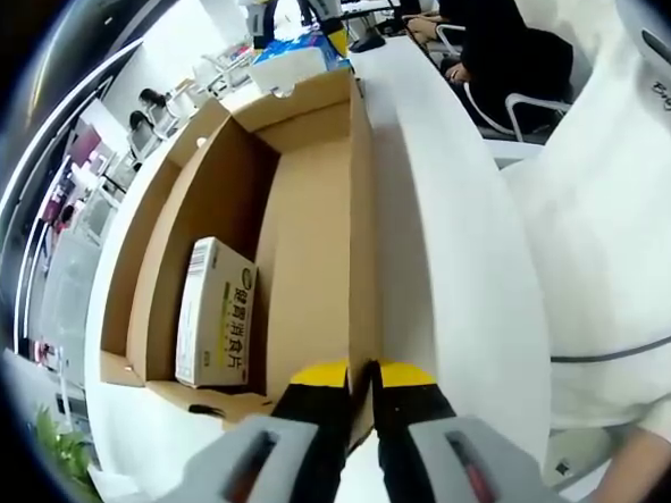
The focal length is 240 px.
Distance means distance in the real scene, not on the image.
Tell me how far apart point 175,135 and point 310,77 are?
85.3 cm

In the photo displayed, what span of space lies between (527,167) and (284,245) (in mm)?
276

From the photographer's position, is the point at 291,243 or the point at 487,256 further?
the point at 291,243

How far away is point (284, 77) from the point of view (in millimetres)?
227

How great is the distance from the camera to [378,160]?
248 millimetres

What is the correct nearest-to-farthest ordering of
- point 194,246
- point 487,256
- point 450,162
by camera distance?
point 487,256 → point 194,246 → point 450,162

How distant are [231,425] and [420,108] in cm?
37.1

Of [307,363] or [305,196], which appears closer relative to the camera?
[307,363]

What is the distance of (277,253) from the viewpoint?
236 mm

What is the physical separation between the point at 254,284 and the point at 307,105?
203 millimetres

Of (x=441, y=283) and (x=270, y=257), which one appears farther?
(x=270, y=257)

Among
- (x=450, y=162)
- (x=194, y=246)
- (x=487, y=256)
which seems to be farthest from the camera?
(x=450, y=162)

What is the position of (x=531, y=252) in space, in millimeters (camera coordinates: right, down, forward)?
(163, 0, 151)

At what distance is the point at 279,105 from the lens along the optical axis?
9.14 inches

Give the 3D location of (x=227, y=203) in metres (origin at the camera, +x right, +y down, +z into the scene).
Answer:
(-0.117, -0.051, 0.237)

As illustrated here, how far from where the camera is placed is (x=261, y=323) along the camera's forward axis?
0.21m

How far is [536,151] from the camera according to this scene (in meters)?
0.27

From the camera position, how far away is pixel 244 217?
261mm

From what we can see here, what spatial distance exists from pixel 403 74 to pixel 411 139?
0.20 meters

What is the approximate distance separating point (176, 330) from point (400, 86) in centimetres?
43.0

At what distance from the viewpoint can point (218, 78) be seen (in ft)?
8.61

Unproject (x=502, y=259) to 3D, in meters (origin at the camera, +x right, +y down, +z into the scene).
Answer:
(0.133, 0.006, 0.158)

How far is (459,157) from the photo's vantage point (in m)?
0.21
